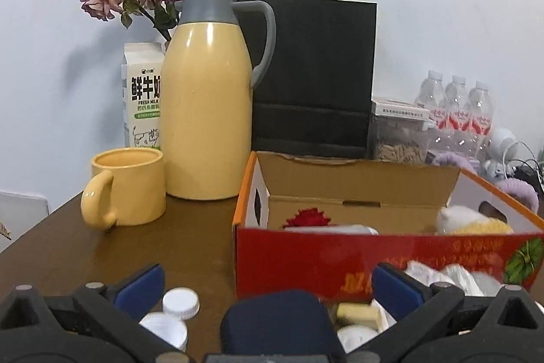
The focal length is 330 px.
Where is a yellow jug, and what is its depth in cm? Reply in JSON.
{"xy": [209, 79], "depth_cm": 40.2}
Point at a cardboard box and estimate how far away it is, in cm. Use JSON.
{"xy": [398, 199], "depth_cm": 46.3}
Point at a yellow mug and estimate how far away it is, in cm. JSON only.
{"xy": [124, 191], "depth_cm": 35.1}
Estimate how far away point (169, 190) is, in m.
0.458
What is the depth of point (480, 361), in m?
0.050
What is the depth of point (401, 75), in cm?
62.5
